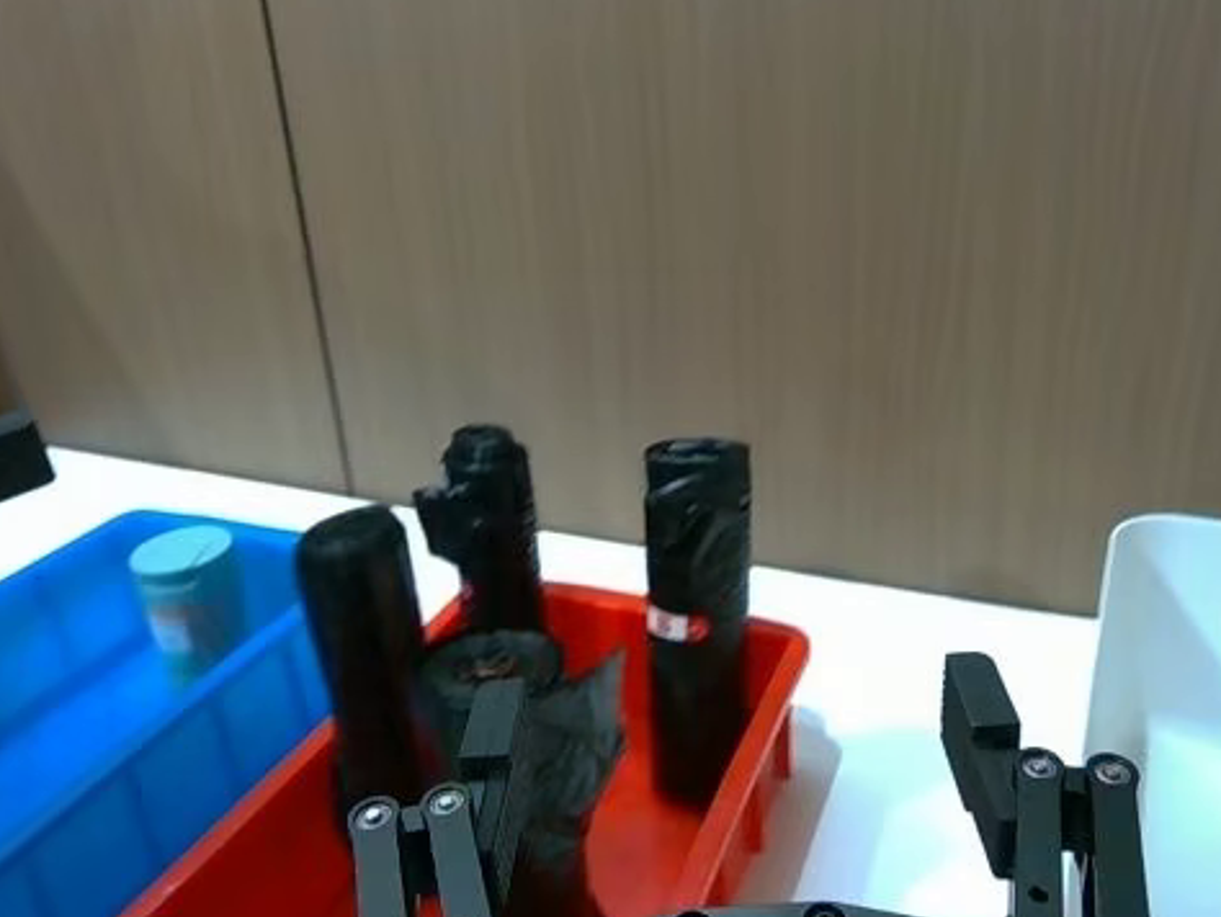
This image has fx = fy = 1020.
- How wide does the black cylinder at (699, 480) measure, in centimetres?
- ~4.1cm
- The black cylinder at (699, 480) — how long is it, in centimetres?
- ~16.3cm
